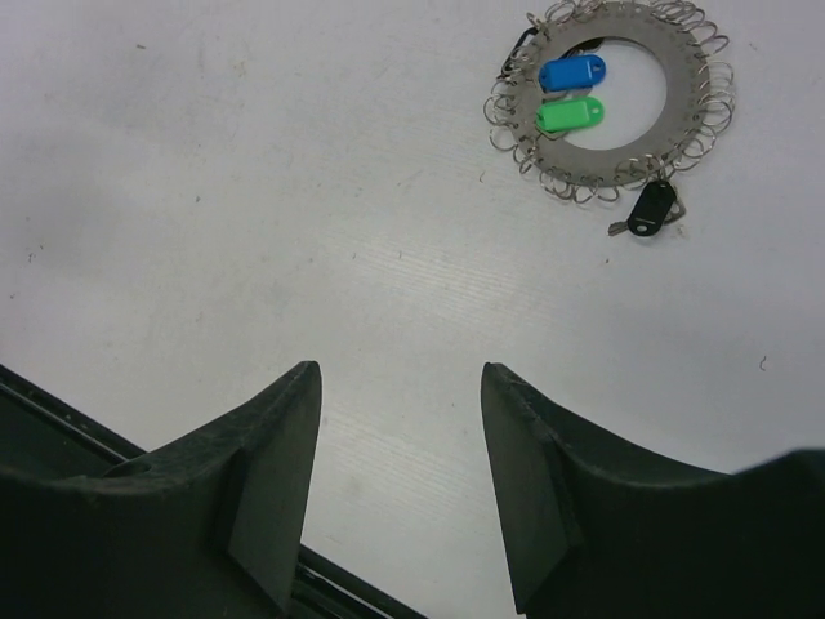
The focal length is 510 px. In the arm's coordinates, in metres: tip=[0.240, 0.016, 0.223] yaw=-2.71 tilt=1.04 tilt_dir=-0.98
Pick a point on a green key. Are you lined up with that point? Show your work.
Green key: pixel (580, 112)
Going straight down, the gripper lands at: (488, 379)
Gap right in the picture ≈ 0.073 m
Gap up in the picture ≈ 0.194 m
Picture right, in the arm's axes = (cos(yaw), sin(yaw)) = (cos(-2.71), sin(-2.71)) = (-0.908, -0.418)
Picture up, in the arm's axes = (-sin(yaw), cos(yaw)) = (0.418, -0.908)
Move = gap right × picture right + gap up × picture up = 0.073 × (-0.908, -0.418) + 0.194 × (0.418, -0.908) = (0.015, -0.207) m
Target = tip + move = (0.240, 0.016) + (0.015, -0.207) = (0.255, -0.191) m
Distance to move = √(0.015² + (-0.207)²) = 0.208 m
Lined up (within 0.02 m)? 0.208 ≥ 0.02, so no
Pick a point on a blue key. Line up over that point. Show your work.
Blue key: pixel (580, 71)
Going straight down, the gripper lands at: (488, 379)
Gap right in the picture ≈ 0.075 m
Gap up in the picture ≈ 0.225 m
Picture right, in the arm's axes = (cos(yaw), sin(yaw)) = (cos(-2.71), sin(-2.71)) = (-0.908, -0.418)
Picture up, in the arm's axes = (-sin(yaw), cos(yaw)) = (0.418, -0.908)
Move = gap right × picture right + gap up × picture up = 0.075 × (-0.908, -0.418) + 0.225 × (0.418, -0.908) = (0.026, -0.236) m
Target = tip + move = (0.240, 0.016) + (0.026, -0.236) = (0.266, -0.220) m
Distance to move = √(0.026² + (-0.236)²) = 0.237 m
Lined up already (within 0.02 m)? 0.237 ≥ 0.02, so no
